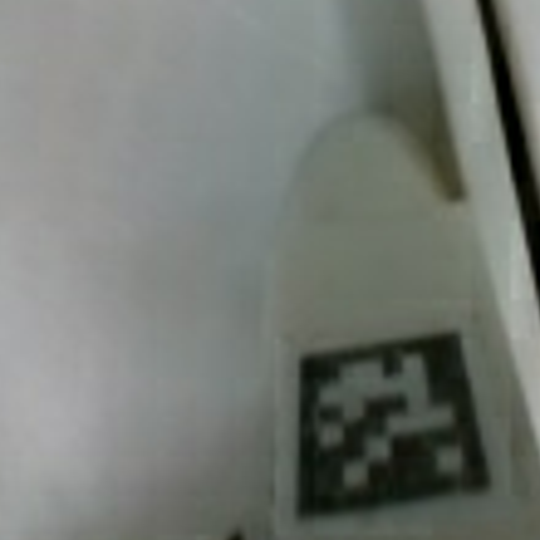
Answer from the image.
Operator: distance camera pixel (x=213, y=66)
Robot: It's about 144 mm away.
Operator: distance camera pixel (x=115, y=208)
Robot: It's about 151 mm away.
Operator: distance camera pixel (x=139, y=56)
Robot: It's about 144 mm away.
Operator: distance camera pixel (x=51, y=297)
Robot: It's about 157 mm away.
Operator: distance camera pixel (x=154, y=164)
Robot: It's about 149 mm away.
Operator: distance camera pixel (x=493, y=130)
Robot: It's about 115 mm away.
